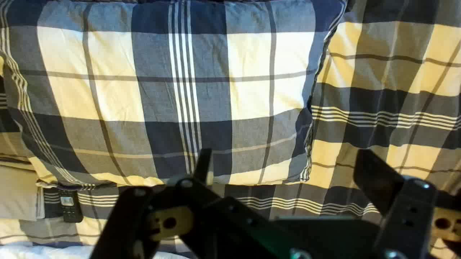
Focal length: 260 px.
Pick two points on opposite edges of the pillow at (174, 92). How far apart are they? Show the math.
Real span ≈ 58.7 cm
Edge pixels: (7, 92), (310, 92)
Span in the image = 310 − 7 = 303 px
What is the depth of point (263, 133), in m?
0.530
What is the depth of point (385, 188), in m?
0.128
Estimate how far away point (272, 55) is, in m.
0.450
